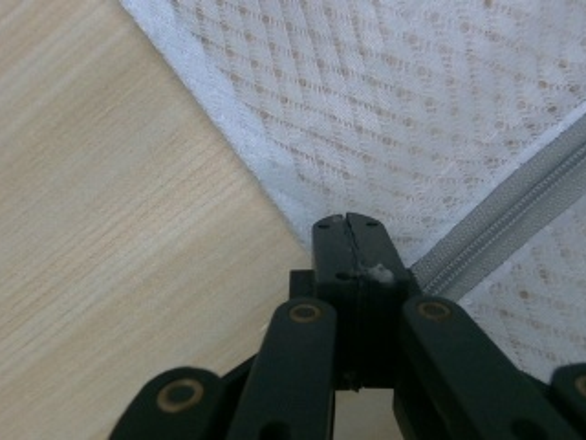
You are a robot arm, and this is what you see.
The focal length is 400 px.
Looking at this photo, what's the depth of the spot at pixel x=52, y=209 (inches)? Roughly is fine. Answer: 5 inches
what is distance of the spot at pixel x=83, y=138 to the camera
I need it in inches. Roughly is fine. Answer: 5 inches
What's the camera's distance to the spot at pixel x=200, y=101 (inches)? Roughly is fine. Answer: 5 inches
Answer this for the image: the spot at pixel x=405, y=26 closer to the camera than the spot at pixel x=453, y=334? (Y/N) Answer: N
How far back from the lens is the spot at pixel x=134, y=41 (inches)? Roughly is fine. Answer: 5 inches
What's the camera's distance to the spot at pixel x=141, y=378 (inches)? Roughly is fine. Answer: 5 inches
